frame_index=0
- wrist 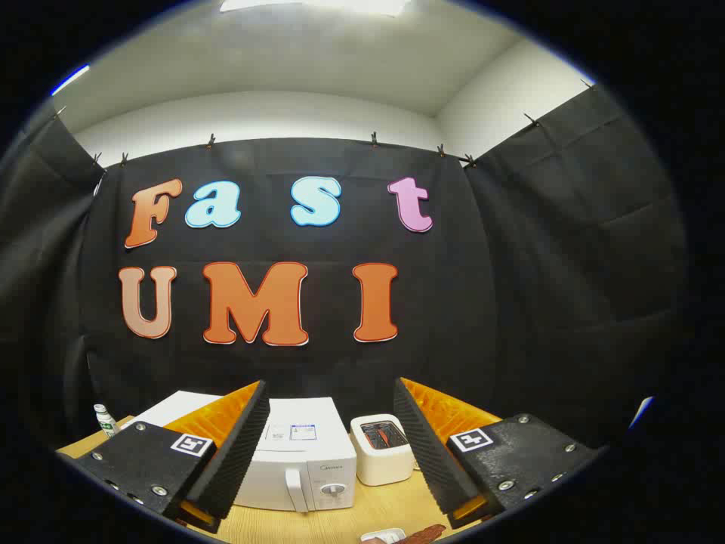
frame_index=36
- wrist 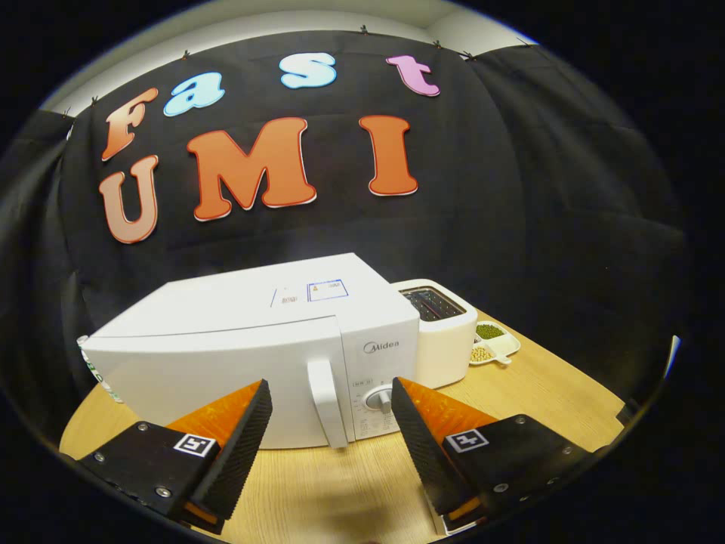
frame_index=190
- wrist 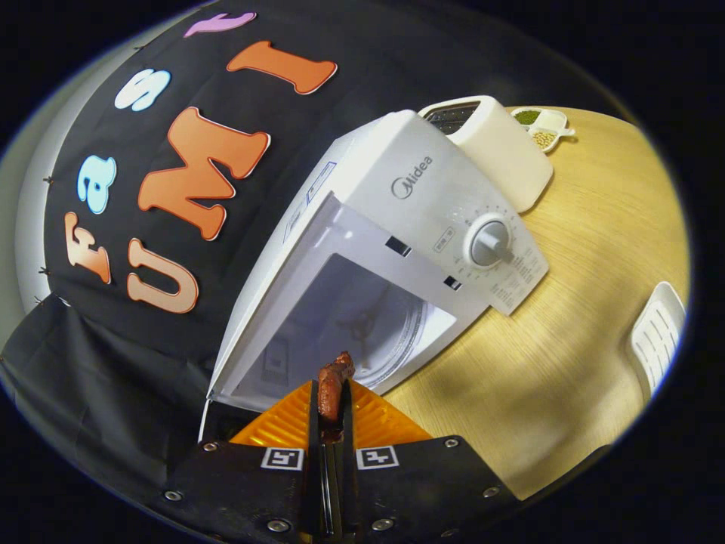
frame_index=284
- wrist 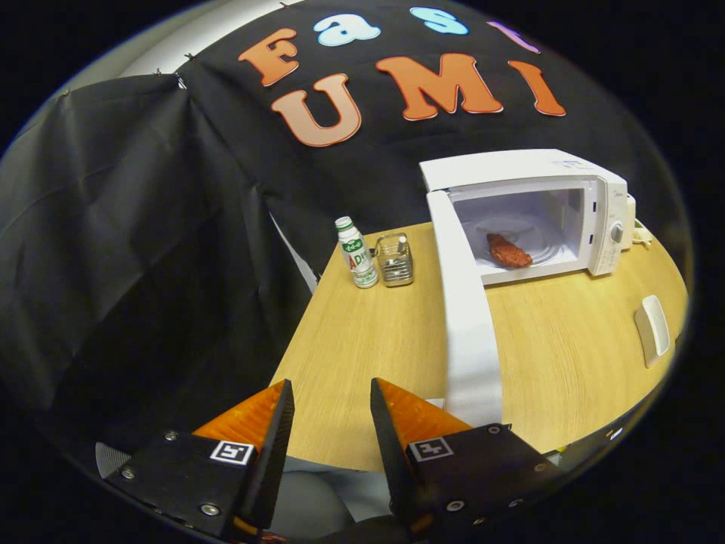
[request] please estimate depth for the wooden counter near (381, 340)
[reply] 18.2in
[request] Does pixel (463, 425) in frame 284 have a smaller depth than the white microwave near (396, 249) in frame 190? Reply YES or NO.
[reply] YES
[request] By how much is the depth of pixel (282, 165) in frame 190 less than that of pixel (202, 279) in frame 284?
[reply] 4.6in
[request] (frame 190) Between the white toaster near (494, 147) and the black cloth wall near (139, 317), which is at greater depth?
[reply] The black cloth wall
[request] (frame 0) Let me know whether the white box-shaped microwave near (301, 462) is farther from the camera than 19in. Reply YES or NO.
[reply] NO
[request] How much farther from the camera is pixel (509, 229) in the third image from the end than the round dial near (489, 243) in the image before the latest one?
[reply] 24.5in
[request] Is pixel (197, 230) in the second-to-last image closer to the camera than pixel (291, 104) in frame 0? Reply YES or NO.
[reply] YES
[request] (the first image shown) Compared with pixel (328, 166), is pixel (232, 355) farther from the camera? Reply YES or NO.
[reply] NO
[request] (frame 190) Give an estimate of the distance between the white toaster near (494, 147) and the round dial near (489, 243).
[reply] 5.4in
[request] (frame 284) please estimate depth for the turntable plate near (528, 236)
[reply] 19.3in
